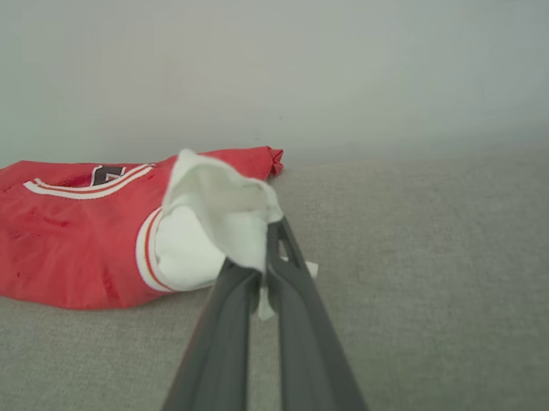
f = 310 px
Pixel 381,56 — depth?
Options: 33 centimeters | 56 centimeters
33 centimeters
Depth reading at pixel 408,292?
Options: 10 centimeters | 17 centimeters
17 centimeters
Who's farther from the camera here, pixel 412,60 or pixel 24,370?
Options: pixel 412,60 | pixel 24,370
pixel 412,60
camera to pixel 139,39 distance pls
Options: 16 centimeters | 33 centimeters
33 centimeters
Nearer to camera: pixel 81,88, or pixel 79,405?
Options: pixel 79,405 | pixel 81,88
pixel 79,405
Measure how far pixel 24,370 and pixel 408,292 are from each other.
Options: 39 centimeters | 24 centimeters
24 centimeters
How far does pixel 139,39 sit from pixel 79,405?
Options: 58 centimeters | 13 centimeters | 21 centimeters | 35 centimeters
35 centimeters
